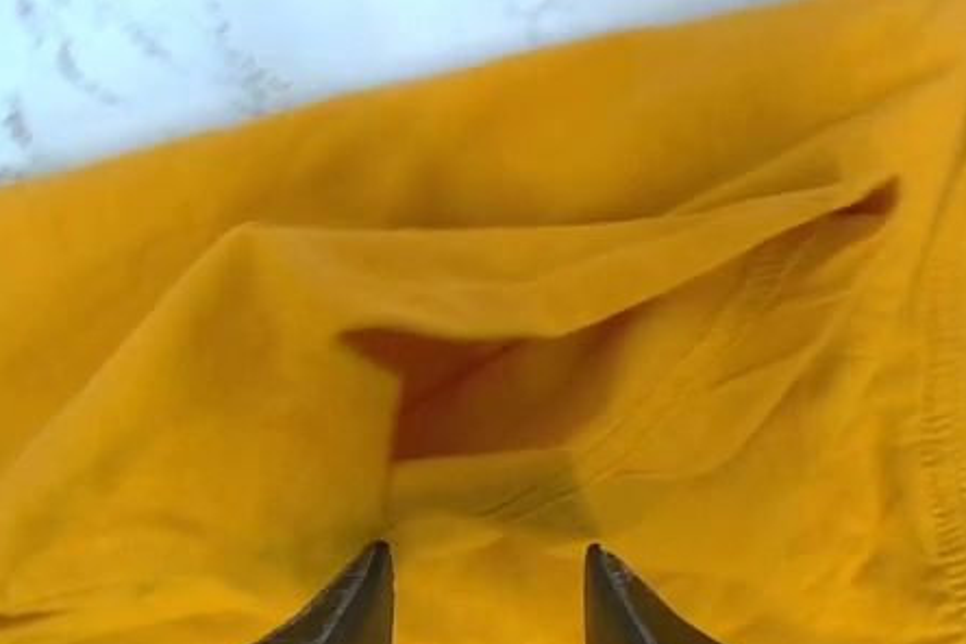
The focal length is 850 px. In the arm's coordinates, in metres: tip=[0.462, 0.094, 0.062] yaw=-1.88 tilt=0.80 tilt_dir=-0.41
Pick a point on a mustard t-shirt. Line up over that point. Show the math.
Mustard t-shirt: pixel (669, 296)
Spot straight below the gripper: (473, 538)
Error right in the picture ≈ 0.039 m
Error up in the picture ≈ 0.050 m
Picture right, in the arm's axes = (cos(yaw), sin(yaw)) = (cos(-1.88), sin(-1.88)) = (-0.304, -0.953)
Picture up, in the arm's axes = (-sin(yaw), cos(yaw)) = (0.953, -0.304)
Move = error right * picture right + error up * picture up = 0.039 * (-0.304, -0.953) + 0.050 * (0.953, -0.304) = (0.036, -0.052) m
New position = tip + move = (0.462, 0.094) + (0.036, -0.052) = (0.498, 0.042) m
Length of the move = sqrt(0.036^2 + (-0.052)^2) = 0.063 m
Lined up to begin with (within 0.02 m)? 0.063 >= 0.02, so no
